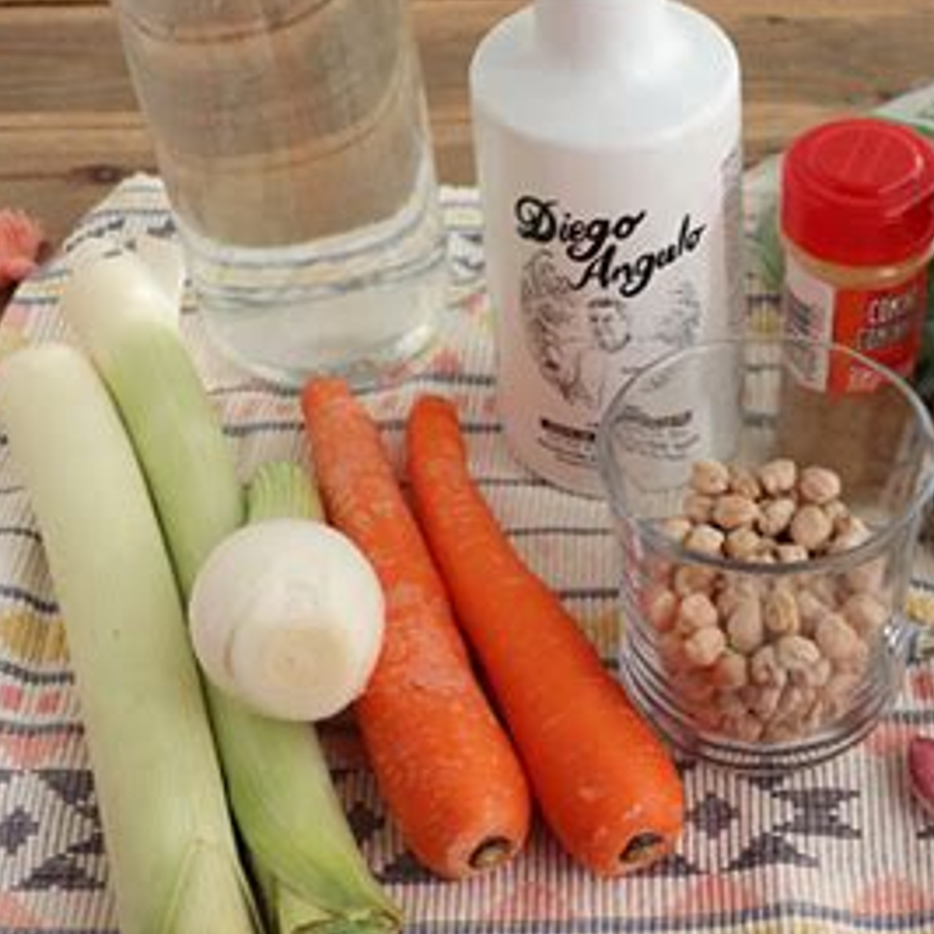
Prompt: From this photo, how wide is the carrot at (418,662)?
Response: 3.5 centimetres

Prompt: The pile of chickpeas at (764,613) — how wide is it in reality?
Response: 7.2 centimetres

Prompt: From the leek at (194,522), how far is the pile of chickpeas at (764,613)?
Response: 19.1 centimetres

